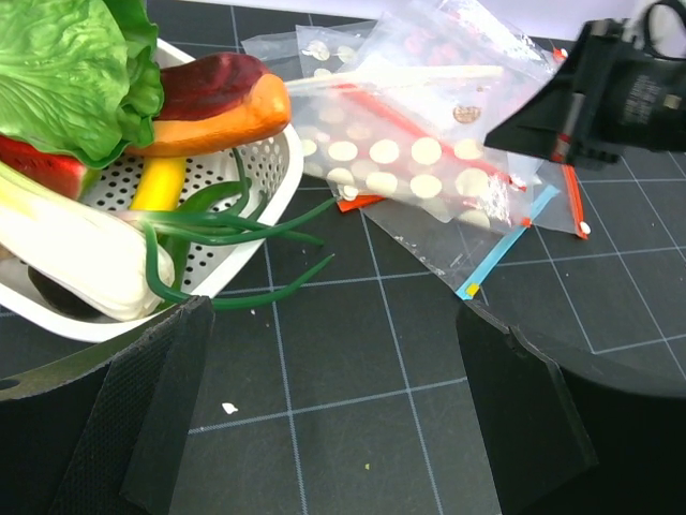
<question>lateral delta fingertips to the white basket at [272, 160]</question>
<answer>Left by 2.3in</answer>
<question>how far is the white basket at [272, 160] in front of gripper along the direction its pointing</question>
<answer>Approx. 9.0in</answer>
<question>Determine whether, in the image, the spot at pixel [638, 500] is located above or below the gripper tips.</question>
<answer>Below</answer>
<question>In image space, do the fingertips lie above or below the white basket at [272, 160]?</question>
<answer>Below</answer>
